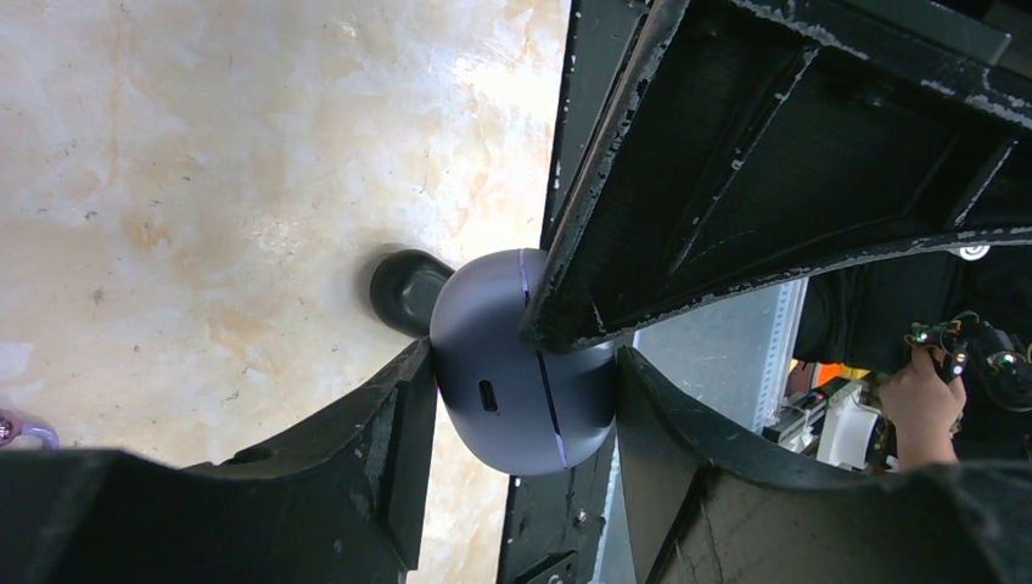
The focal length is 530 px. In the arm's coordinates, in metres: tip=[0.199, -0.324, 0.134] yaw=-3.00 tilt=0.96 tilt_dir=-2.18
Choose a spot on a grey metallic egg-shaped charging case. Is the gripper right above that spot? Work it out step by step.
Grey metallic egg-shaped charging case: at (528, 398)
Spot straight below the gripper: (524, 360)
Error right in the image ≈ -0.013 m
Error up in the image ≈ -0.002 m
Image right, in the arm's axes = (cos(yaw), sin(yaw)) = (cos(-3.00), sin(-3.00)) = (-0.990, -0.141)
Image up, in the arm's axes = (-sin(yaw), cos(yaw)) = (0.141, -0.990)
Move = error right · image right + error up · image up = -0.013 · (-0.990, -0.141) + (-0.002) · (0.141, -0.990) = (0.013, 0.004) m
Target = tip + move = (0.199, -0.324) + (0.013, 0.004) = (0.212, -0.320) m
Length of the move = √(0.013² + 0.004²) = 0.014 m
Lined up (within 0.02 m)? 0.014 < 0.02, so yes
